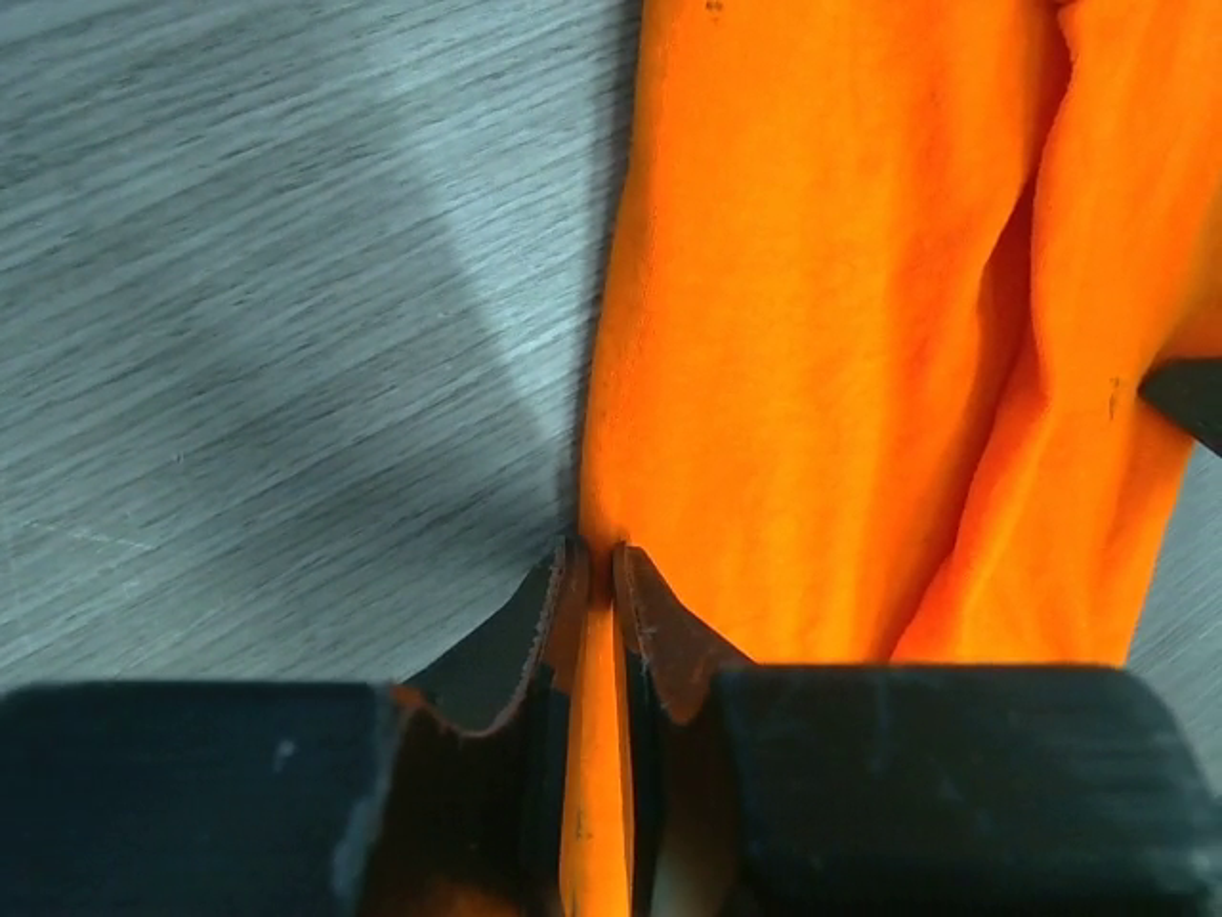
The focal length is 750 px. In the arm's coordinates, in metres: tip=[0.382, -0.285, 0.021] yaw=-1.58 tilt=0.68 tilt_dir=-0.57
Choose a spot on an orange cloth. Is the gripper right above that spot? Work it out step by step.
Orange cloth: pixel (919, 234)
Spot straight below the gripper: (594, 552)
Offset right in the picture: about 0.071 m
Offset up in the picture: about 0.061 m
Picture right, in the arm's axes = (cos(yaw), sin(yaw)) = (cos(-1.58), sin(-1.58)) = (-0.009, -1.000)
Picture up, in the arm's axes = (-sin(yaw), cos(yaw)) = (1.000, -0.009)
Move = offset right * picture right + offset up * picture up = 0.071 * (-0.009, -1.000) + 0.061 * (1.000, -0.009) = (0.060, -0.072) m
Target = tip + move = (0.382, -0.285) + (0.060, -0.072) = (0.442, -0.357) m
Distance to move = sqrt(0.060^2 + (-0.072)^2) = 0.094 m
Lined up (within 0.02 m)? 0.094 >= 0.02, so no
